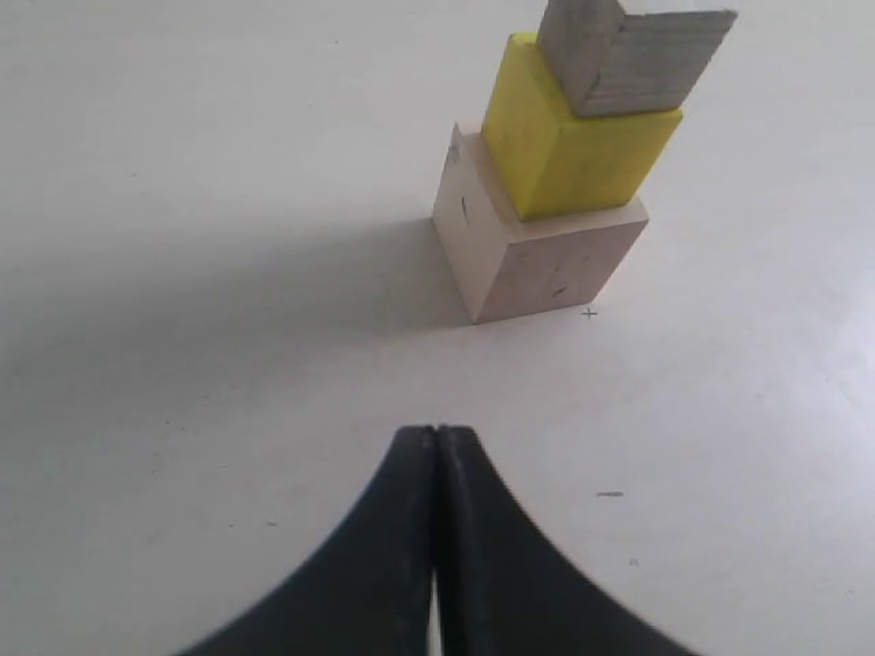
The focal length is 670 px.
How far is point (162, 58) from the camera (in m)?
0.45
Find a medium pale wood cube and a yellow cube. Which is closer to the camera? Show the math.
Medium pale wood cube: pixel (514, 267), depth ≈ 33.5 cm
Yellow cube: pixel (563, 163), depth ≈ 29.4 cm
Depths: 29.4 < 33.5
Closer: yellow cube
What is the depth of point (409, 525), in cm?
8.3
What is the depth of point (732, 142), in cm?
51.0
